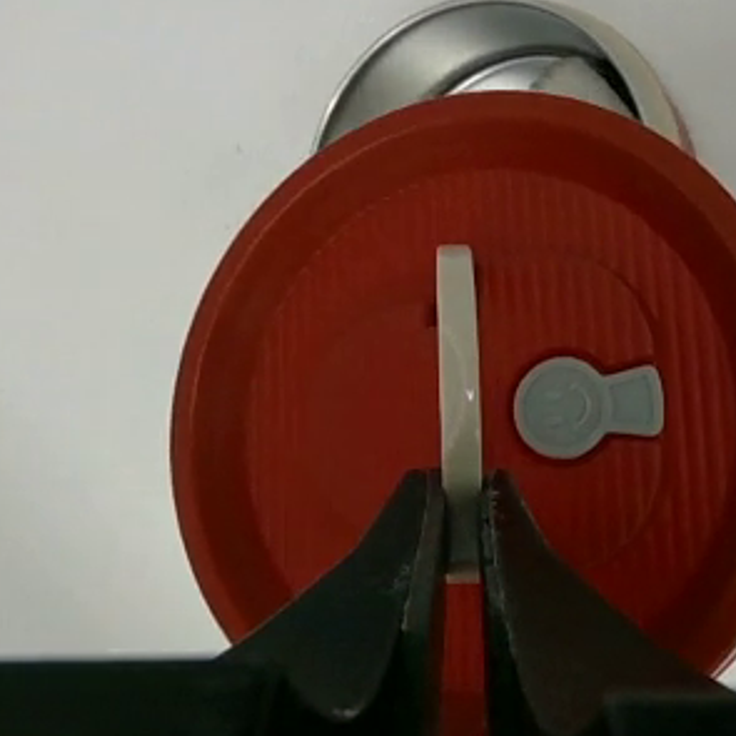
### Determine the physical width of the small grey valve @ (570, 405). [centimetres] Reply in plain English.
I'd put it at 1.4 cm.

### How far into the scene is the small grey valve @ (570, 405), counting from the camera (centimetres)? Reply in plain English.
Maybe 16.0 cm.

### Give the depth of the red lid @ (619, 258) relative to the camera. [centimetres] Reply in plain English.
Close to 16.5 cm.

